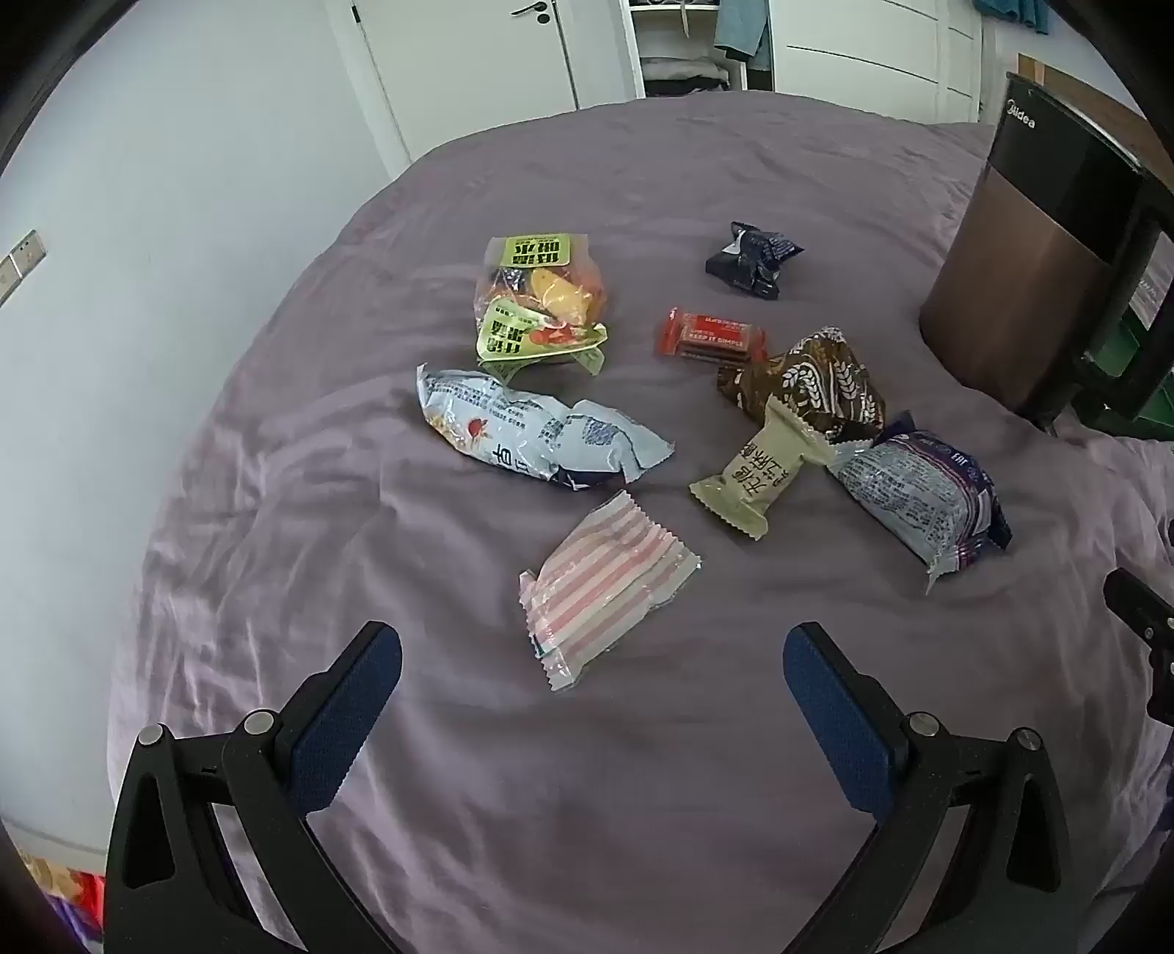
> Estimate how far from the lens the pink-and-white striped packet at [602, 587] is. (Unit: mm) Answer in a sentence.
The distance between the lens and the pink-and-white striped packet at [602, 587] is 172 millimeters.
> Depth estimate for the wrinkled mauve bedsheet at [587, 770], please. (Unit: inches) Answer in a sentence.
The wrinkled mauve bedsheet at [587, 770] lies at roughly 6 inches from the camera.
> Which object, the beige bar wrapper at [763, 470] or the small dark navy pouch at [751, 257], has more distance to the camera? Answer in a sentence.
When the beige bar wrapper at [763, 470] and the small dark navy pouch at [751, 257] are compared by camera distance, the farther is the small dark navy pouch.
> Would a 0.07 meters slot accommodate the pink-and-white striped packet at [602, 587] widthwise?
yes
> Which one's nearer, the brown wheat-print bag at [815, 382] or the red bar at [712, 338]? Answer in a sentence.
Between the brown wheat-print bag at [815, 382] and the red bar at [712, 338], the one that comes first in depth is the brown wheat-print bag.
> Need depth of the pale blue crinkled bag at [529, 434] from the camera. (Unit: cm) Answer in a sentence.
From the viewpoint of this photo, the pale blue crinkled bag at [529, 434] is 21 centimeters away.
